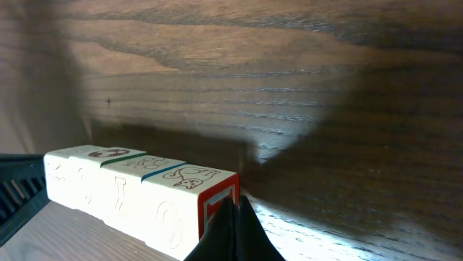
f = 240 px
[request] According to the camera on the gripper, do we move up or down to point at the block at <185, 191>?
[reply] up
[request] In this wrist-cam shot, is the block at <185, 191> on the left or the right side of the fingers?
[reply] left
